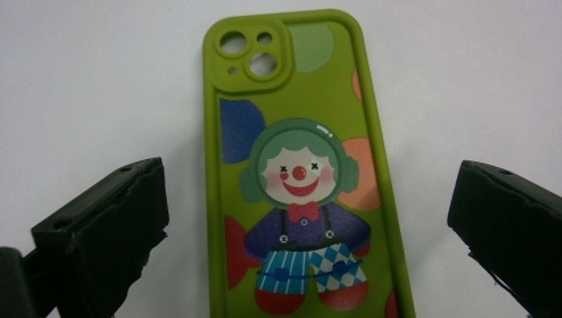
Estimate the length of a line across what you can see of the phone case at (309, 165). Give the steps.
Physical size ≈ 7.3 cm
Endpoints: (207, 170), (385, 163)
Size in the image = √((385 − 207)² + (170 − 163)²) = 178 px
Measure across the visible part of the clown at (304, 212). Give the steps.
Physical size ≈ 6.3 cm
Endpoints: (297, 120), (310, 278)
Size in the image = √((310 − 297)² + (278 − 120)²) = 159 px
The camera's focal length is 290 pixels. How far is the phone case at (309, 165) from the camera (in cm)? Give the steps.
Distance from the camera = focal length × physical size / size in the image = 290 × 7.3 / 178 = 11.9 cm
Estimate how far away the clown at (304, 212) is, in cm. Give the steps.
Distance from the camera = focal length × physical size / size in the image = 290 × 6.3 / 159 = 11.5 cm
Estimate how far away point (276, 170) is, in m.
0.12
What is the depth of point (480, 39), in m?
0.14
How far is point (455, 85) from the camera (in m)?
0.14
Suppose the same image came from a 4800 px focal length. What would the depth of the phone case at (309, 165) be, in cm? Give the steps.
Distance from the camera = focal length × physical size / size in the image = 4800 × 7.3 / 178 = 196.9 cm
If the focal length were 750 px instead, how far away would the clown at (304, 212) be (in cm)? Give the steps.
Distance from the camera = focal length × physical size / size in the image = 750 × 6.3 / 159 = 29.7 cm
